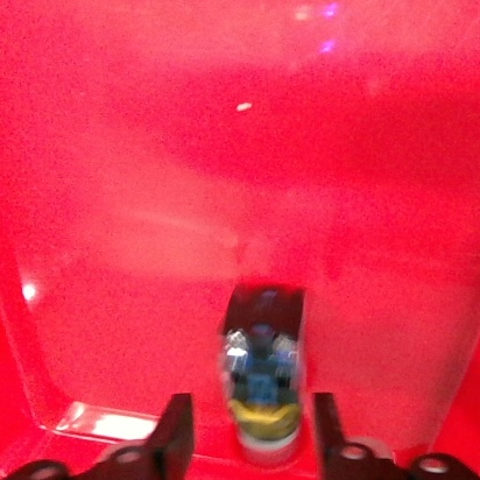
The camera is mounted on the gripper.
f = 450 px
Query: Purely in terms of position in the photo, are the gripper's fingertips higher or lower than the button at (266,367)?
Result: In the photo, the gripper's fingertips appear lower than the button at (266,367).
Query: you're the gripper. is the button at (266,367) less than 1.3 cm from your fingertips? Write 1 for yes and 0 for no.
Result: 0
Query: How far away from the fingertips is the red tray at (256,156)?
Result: Around 0.101 m, I'd say.
